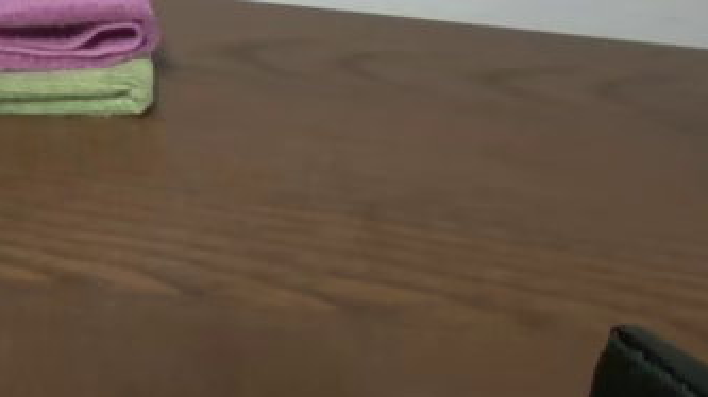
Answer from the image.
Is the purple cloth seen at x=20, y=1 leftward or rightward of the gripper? Left for the purple cloth seen at x=20, y=1.
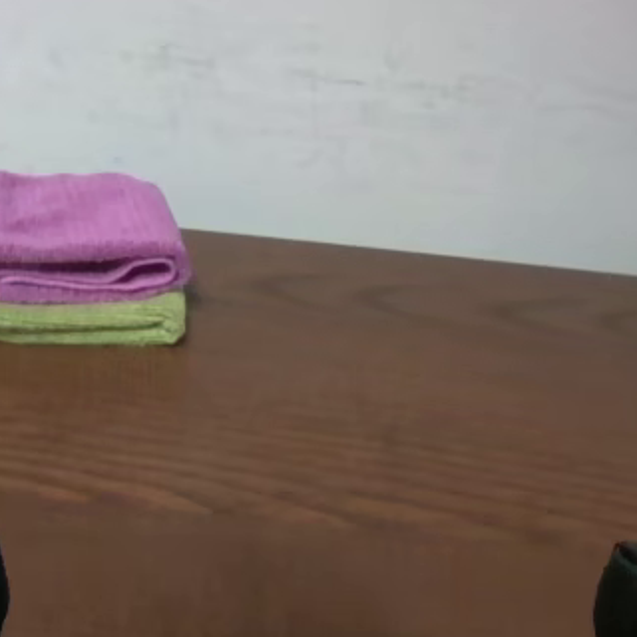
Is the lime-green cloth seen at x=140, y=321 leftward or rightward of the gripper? Left for the lime-green cloth seen at x=140, y=321.
